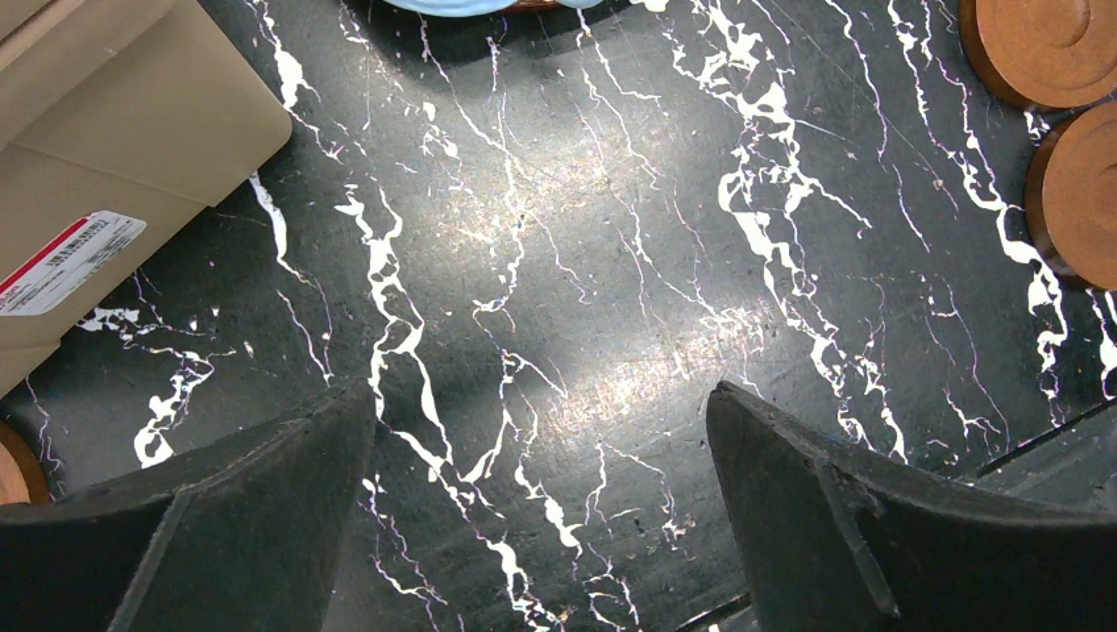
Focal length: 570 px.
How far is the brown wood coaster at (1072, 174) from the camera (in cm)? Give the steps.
True size ≈ 9.0 cm
Edge pixels: (1070, 120), (1070, 278)
Size in pixels = 278 − 120 = 158 px
Distance = focal length × true size ÷ size in pixels = 570 × 9.0 ÷ 158 = 32.5 cm
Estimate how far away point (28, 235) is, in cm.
18.0
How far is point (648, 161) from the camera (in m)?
0.299
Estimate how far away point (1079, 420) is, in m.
0.339
